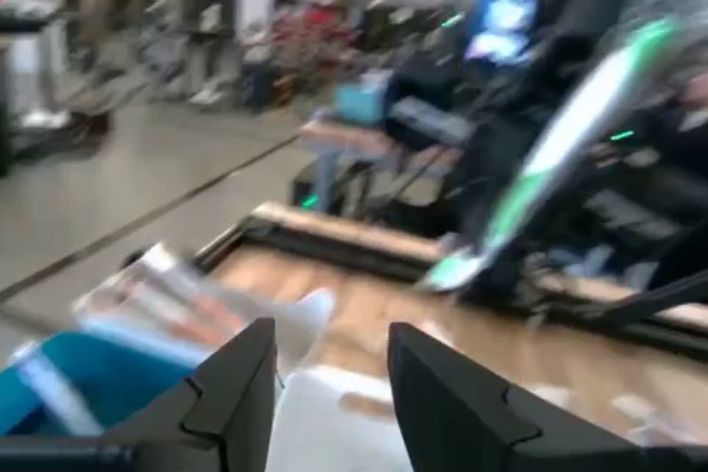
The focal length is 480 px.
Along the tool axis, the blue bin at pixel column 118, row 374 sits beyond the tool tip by 23.6 cm.
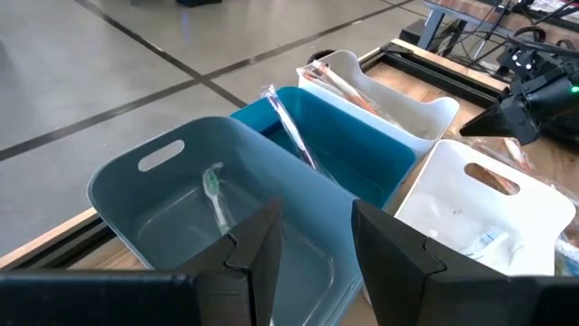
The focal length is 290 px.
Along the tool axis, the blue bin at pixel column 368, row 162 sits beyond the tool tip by 24.9 cm.
